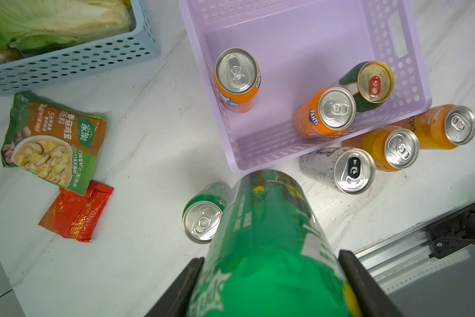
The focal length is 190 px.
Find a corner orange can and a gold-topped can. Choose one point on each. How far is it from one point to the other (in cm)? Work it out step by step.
Corner orange can: pixel (237, 70), depth ~ 23.7 cm
Gold-topped can: pixel (369, 80), depth ~ 25.5 cm
Offset across the image ~ 17.6 cm
Depth offset = 25.5 - 23.7 = 1.8 cm
Straight-line distance = sqrt(offset across the image**2 + depth offset**2) = sqrt(17.6**2 + 1.8**2) = 17.7 cm
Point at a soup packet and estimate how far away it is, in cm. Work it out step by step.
Location: (54, 137)
Edge pixels: (39, 176), (63, 106)
Apparent span = sqrt((63 - 39)**2 + (176 - 106)**2) = 74 px
Actual span ~ 11.4 cm
Distance from the camera = focal length * actual span / apparent span = 190 * 11.4 / 74 = 29.3 cm
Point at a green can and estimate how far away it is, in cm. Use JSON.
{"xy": [246, 296], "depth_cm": 5.3}
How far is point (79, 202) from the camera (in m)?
0.318
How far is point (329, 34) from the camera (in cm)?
35.4
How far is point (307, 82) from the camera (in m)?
0.357
